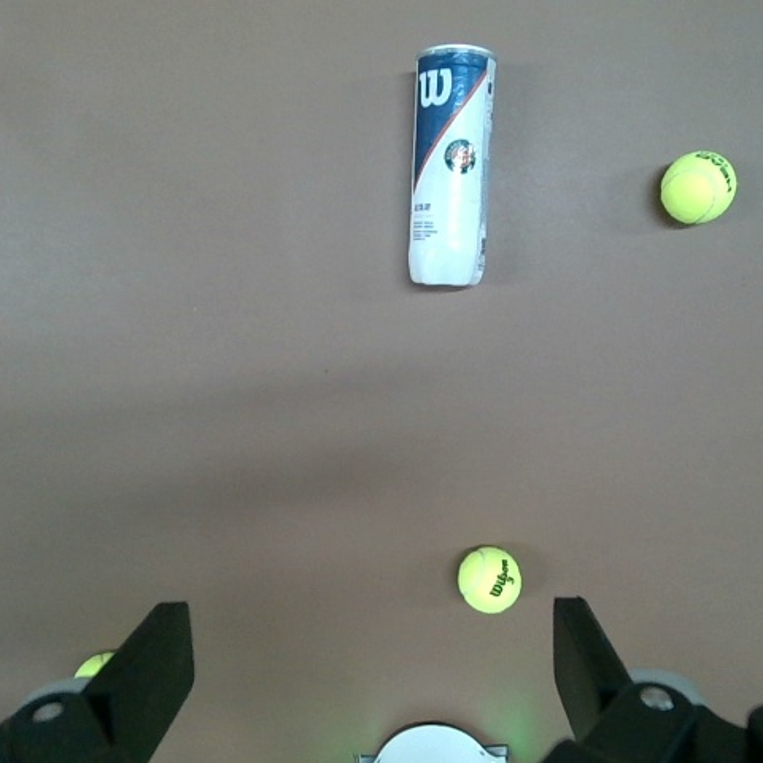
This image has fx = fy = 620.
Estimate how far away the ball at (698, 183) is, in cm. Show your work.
Real span ≈ 6.6 cm
Edge pixels: (698, 151), (698, 223)
Apparent span = 223 − 151 = 72 px
Depth = focal length × real span ÷ apparent span = 620 × 6.6 ÷ 72 = 56.8 cm
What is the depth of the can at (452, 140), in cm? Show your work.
Real span ≈ 21.2 cm
Edge pixels: (446, 286), (457, 44)
Apparent span = √((457 − 446)² + (286 − 44)²) = 242 px
Depth = focal length × real span ÷ apparent span = 620 × 21.2 ÷ 242 = 54.3 cm
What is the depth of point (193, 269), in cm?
65.6
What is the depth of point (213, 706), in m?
0.754
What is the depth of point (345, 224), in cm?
64.3
